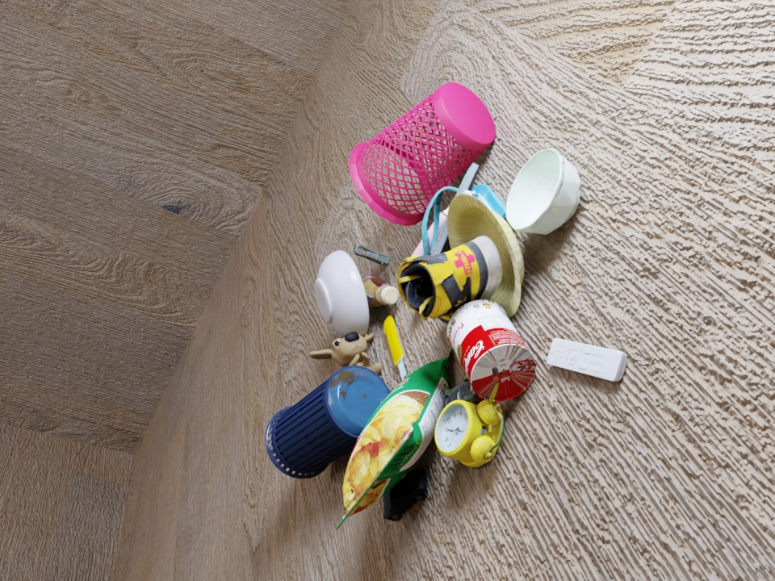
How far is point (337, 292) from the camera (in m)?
1.42
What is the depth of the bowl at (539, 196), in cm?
99.3
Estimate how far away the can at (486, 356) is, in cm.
96.6
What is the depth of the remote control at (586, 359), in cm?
84.9
